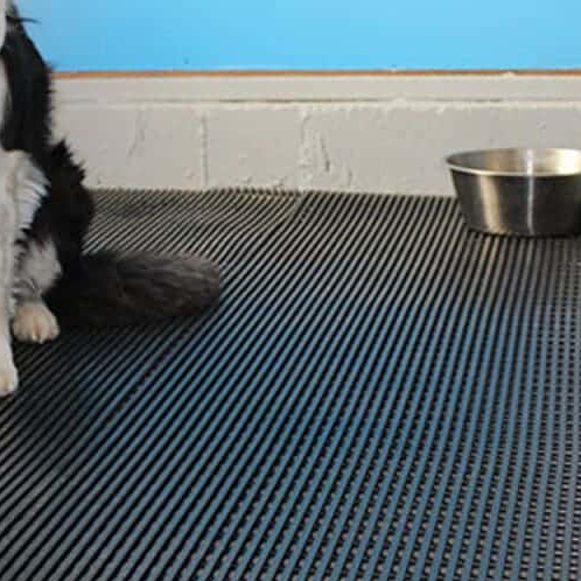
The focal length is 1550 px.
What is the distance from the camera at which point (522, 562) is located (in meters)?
2.01

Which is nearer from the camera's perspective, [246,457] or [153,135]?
[246,457]

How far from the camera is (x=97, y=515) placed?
2.19 metres

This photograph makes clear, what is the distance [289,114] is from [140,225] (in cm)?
59

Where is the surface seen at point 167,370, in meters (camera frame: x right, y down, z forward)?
(-0.22, 0.15, 2.82)

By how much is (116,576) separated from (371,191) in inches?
94.3

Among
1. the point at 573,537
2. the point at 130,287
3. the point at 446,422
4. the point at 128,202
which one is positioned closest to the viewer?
the point at 573,537

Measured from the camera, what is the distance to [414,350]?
288 centimetres

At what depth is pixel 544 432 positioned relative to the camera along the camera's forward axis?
2.46 metres

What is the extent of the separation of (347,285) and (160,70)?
4.16ft

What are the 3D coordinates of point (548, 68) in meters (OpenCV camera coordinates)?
(0.69, -0.59, 4.13)

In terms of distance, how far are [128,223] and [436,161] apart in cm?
87

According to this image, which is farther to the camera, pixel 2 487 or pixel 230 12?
pixel 230 12

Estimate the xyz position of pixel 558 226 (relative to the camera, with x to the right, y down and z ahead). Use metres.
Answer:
(0.63, -0.15, 3.67)

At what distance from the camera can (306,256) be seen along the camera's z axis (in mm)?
3605

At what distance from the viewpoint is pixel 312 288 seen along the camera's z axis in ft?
10.9

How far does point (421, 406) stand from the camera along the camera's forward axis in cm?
259

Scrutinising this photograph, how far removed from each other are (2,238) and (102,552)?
947 millimetres

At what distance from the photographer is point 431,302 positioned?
318cm

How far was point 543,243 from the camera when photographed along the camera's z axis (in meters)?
3.64

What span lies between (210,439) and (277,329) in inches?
23.3

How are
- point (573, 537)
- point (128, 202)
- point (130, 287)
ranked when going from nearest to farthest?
point (573, 537) → point (130, 287) → point (128, 202)

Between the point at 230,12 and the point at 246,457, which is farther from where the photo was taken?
the point at 230,12
